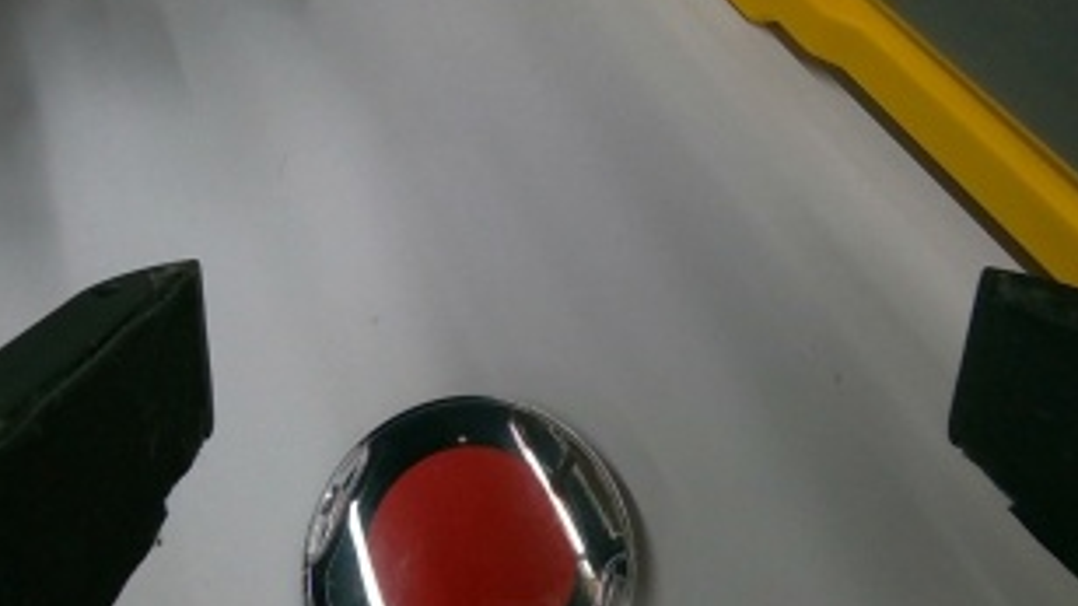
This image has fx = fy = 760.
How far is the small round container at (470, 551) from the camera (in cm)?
14.8
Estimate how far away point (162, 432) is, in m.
0.077
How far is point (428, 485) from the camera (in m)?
0.151
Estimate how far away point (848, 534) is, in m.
0.150
